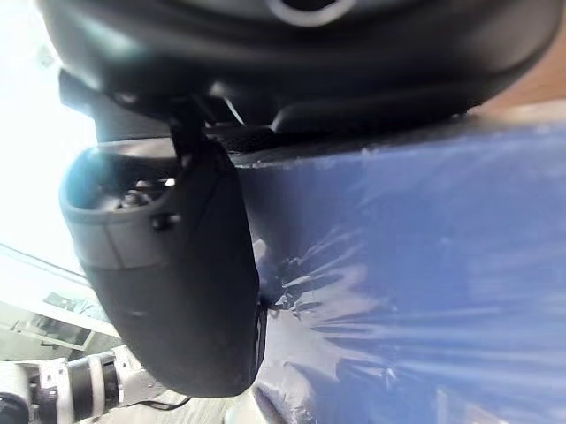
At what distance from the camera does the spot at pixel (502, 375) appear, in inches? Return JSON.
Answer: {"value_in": 2.4}
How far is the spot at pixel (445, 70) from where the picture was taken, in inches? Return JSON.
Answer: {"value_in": 1.8}
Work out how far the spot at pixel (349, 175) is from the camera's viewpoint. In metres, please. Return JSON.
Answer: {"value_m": 0.061}
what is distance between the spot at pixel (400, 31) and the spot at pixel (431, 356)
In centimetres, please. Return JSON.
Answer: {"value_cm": 7.5}
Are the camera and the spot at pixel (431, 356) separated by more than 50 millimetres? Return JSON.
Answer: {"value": true}
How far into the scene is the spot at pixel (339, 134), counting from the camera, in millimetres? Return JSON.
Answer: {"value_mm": 67}
